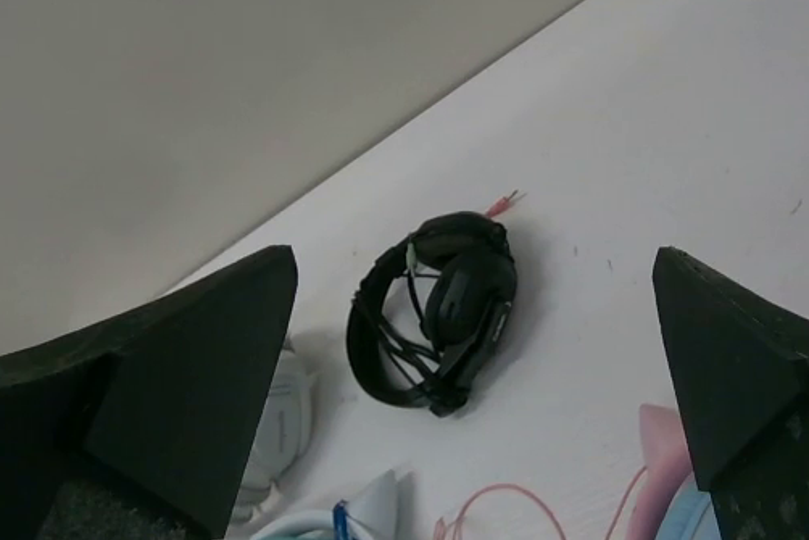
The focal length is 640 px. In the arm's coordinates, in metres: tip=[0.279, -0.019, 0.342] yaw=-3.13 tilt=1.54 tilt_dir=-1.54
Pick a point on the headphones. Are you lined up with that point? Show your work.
Headphones: at (466, 313)
Where the gripper would land if lowered vertically: (794, 506)
Offset right in the picture ≈ -0.194 m
Offset up in the picture ≈ 0.147 m
Picture right, in the arm's axes = (cos(yaw), sin(yaw)) = (cos(-3.13), sin(-3.13)) = (-1.000, -0.012)
Picture up, in the arm's axes = (-sin(yaw), cos(yaw)) = (0.012, -1.000)
Move = offset right × picture right + offset up × picture up = -0.194 × (-1.000, -0.012) + 0.147 × (0.012, -1.000) = (0.196, -0.145) m
Goal = tip + move = (0.279, -0.019) + (0.196, -0.145) = (0.475, -0.164) m
Distance to move = √(0.196² + (-0.145)²) = 0.244 m
Lined up (within 0.02 m)? 0.244 ≥ 0.02, so no
